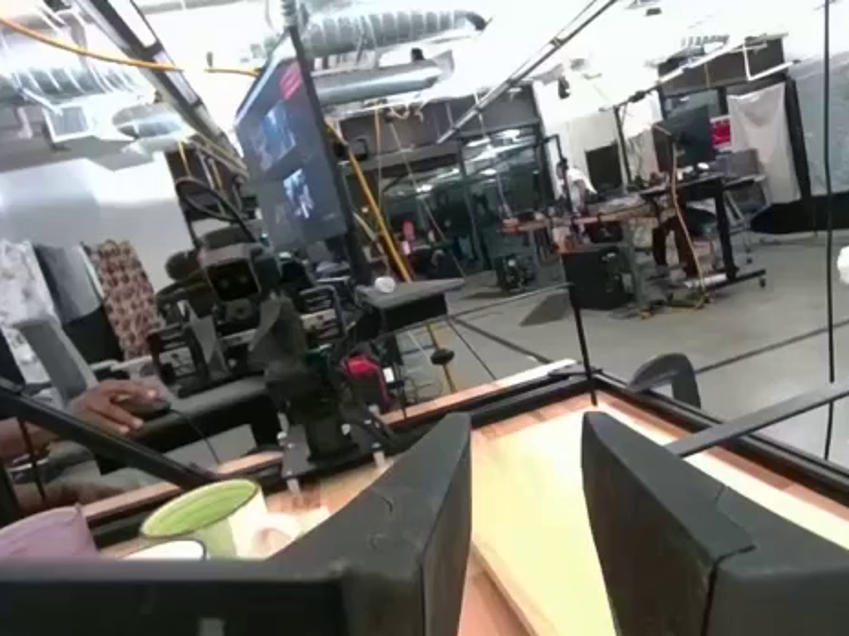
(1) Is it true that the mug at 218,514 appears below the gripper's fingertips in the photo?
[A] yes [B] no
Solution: [A] yes
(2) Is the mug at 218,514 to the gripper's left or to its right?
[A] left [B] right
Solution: [A] left
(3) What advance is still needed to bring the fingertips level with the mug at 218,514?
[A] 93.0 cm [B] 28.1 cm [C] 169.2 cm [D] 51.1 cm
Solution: [B] 28.1 cm
